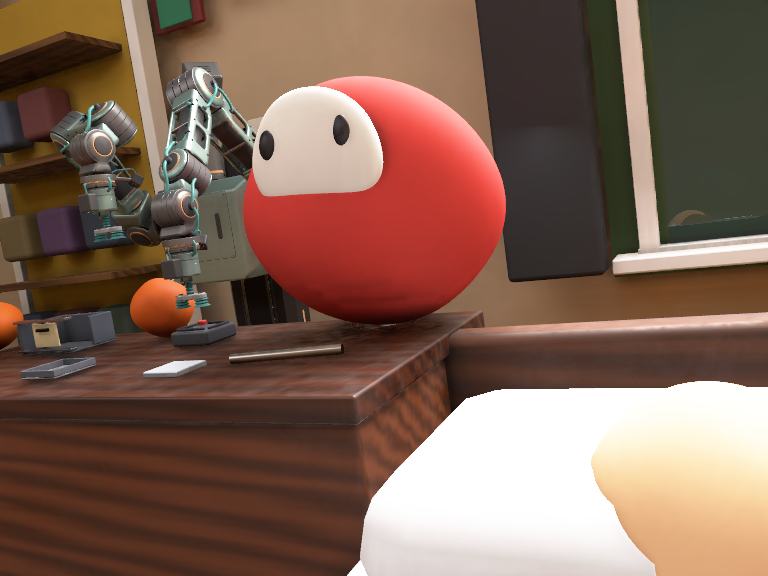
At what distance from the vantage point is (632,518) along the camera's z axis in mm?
450

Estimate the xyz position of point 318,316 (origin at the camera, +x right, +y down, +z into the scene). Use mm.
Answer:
(-240, 104, 2341)

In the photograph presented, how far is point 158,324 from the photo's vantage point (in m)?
1.305

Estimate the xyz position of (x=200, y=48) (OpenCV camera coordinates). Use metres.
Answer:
(-0.680, -0.888, 2.372)

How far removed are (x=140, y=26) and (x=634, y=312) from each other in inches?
75.63

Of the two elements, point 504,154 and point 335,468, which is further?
point 504,154

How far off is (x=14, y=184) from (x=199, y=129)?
5.859ft

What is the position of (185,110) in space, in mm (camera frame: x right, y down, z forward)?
(-413, -369, 1331)

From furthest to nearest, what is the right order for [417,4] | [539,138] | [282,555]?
[417,4] > [539,138] > [282,555]

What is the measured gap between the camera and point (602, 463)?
0.495m

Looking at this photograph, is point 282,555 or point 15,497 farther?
point 15,497

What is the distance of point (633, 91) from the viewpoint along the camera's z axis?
167.7 cm

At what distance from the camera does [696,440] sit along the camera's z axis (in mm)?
448

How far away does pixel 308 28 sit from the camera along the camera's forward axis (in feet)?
7.132

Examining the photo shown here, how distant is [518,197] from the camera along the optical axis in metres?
1.727

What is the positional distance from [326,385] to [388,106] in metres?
0.402

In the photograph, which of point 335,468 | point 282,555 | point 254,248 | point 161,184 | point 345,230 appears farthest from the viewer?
point 161,184

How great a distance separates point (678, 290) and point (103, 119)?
5.057ft

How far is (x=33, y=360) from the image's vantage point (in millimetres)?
1351

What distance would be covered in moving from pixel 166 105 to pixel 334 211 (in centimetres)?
184.6

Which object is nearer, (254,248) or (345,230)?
(345,230)

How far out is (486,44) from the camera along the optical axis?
169.9 centimetres

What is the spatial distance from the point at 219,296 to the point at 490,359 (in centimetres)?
174.0
